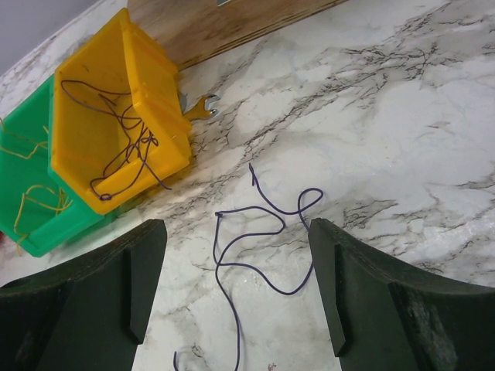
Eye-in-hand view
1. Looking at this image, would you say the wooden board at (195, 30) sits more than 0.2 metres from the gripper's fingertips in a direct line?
Yes
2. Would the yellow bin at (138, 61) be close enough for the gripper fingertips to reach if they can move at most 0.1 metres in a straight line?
No
